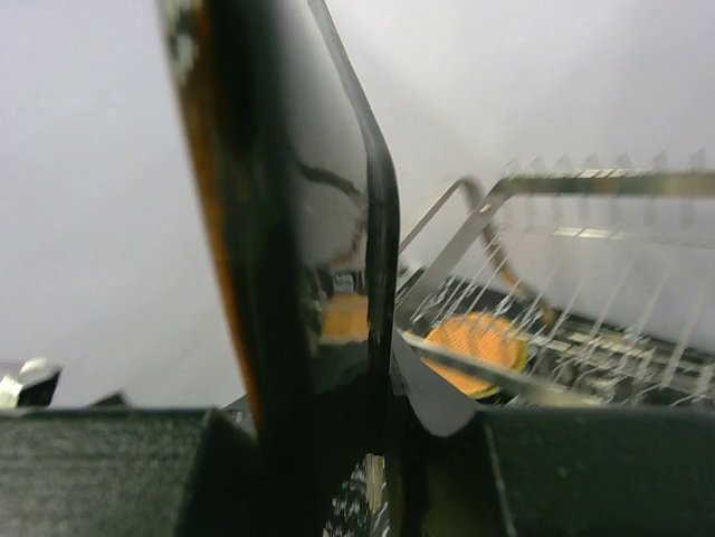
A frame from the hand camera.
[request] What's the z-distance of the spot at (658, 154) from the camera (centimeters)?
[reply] Around 47.7 centimeters.
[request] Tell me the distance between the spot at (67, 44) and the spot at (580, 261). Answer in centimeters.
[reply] About 82.4 centimeters.
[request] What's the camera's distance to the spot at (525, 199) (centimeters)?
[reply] Roughly 67.2 centimeters.
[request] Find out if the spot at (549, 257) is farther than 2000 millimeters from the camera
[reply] Nope
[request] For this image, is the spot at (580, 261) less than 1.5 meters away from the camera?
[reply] Yep
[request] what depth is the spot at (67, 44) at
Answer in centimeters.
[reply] Approximately 61.8 centimeters.
